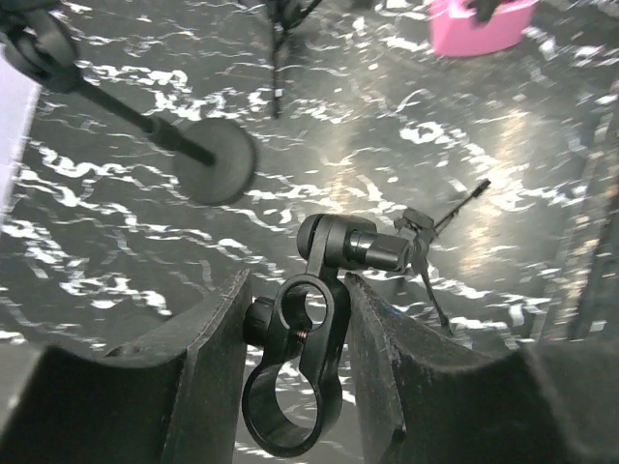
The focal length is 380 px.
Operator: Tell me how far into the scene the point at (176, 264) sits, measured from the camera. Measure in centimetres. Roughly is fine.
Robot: 49
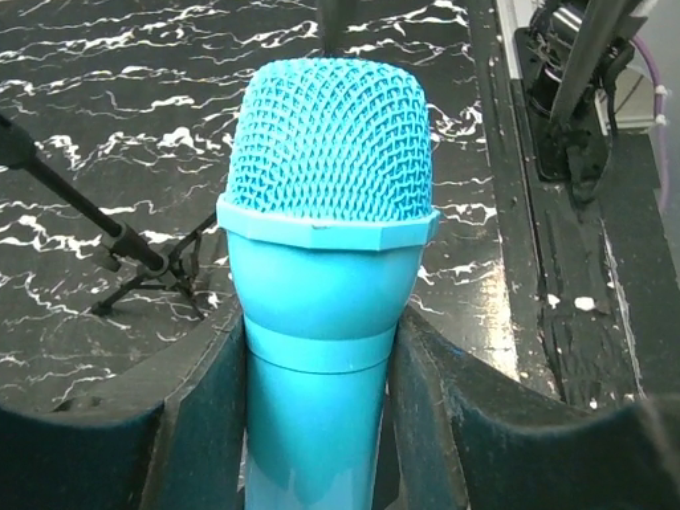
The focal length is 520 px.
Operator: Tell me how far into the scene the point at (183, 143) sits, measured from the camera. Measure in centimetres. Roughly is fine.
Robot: 60
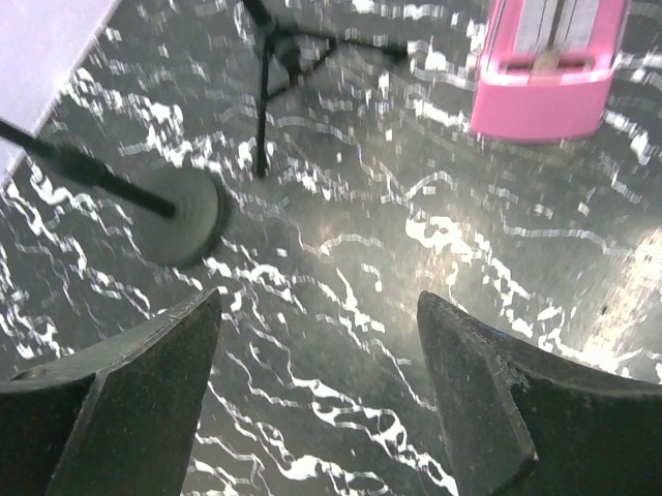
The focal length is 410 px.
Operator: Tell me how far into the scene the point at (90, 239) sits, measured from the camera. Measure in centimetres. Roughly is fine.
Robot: 46
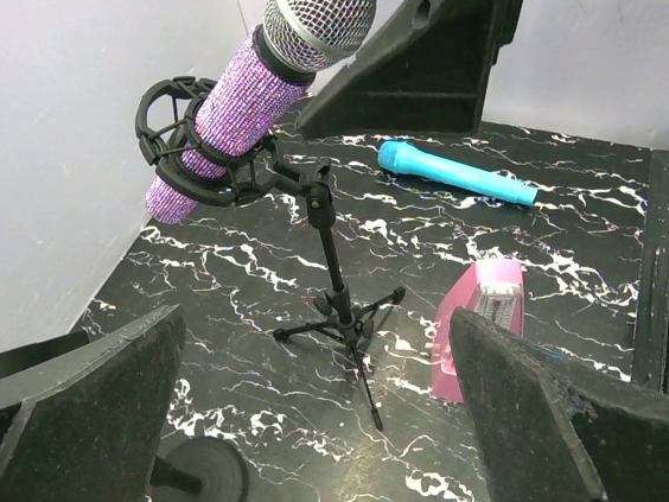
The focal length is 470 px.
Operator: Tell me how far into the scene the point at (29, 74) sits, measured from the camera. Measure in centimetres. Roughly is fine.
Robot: 52
